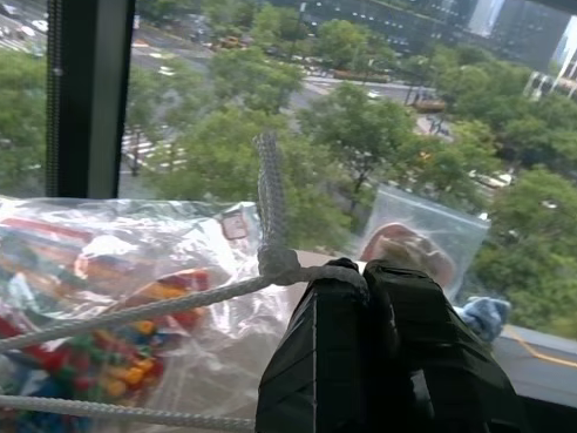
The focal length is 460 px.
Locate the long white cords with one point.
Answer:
[115,320]

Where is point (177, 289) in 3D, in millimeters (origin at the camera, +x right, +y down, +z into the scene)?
(-86, 56, 356)

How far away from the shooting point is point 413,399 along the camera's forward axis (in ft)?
0.196

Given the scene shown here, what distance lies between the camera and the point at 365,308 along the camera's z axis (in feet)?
0.263

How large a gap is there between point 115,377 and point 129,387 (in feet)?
0.039

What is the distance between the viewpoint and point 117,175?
748mm

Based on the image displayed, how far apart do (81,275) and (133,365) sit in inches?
3.18

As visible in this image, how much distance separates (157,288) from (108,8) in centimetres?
36.5

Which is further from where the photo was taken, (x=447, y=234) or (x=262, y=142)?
(x=447, y=234)

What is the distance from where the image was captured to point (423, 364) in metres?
0.060

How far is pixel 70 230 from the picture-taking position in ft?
1.249

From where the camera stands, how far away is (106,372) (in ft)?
1.019

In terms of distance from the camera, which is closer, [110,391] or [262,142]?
[262,142]

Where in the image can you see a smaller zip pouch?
[422,244]

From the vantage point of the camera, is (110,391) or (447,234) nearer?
(110,391)

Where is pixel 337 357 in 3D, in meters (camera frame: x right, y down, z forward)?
(0.006, 0.019, 0.063)

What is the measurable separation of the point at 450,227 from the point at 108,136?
1.962 feet

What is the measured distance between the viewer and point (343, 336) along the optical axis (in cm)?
6.7

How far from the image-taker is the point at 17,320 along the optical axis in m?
0.310
